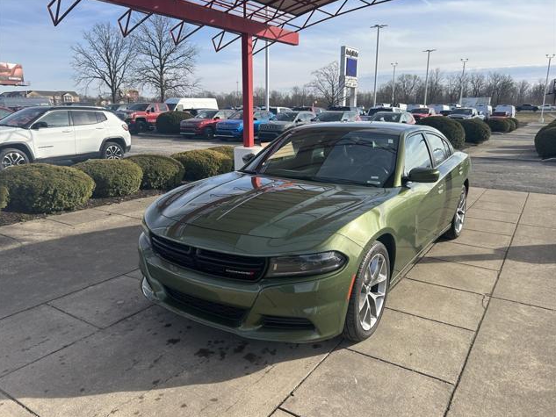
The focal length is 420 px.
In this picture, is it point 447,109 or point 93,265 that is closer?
point 93,265

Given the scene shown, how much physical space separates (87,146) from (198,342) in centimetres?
943

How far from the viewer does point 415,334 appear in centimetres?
323

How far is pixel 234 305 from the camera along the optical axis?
2608 millimetres

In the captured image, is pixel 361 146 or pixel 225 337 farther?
pixel 361 146

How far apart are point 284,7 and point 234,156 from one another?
3.56 meters

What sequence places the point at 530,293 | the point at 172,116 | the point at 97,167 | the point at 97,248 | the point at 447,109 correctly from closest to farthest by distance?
the point at 530,293 < the point at 97,248 < the point at 97,167 < the point at 172,116 < the point at 447,109

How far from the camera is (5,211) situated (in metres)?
6.50

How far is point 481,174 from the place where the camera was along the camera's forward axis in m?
11.6

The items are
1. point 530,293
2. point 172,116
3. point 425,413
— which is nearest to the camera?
point 425,413

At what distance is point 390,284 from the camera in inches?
135

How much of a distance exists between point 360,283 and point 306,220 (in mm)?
561

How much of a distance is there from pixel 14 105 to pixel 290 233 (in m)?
39.0

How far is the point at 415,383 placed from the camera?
2.65 meters

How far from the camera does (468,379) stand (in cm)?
270

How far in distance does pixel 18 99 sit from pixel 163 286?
39809mm

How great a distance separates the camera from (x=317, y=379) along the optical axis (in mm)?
2684

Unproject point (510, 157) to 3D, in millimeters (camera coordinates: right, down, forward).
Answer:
(8693, -1903, 15512)

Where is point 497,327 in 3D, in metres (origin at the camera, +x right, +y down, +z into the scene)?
(1.78, 0.96, 3.37)

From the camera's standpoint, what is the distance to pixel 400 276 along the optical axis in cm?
372

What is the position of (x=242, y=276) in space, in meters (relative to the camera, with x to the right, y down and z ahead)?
(-0.22, 0.43, 2.64)

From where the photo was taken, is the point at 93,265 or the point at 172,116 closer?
the point at 93,265

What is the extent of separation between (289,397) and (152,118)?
25.5 meters
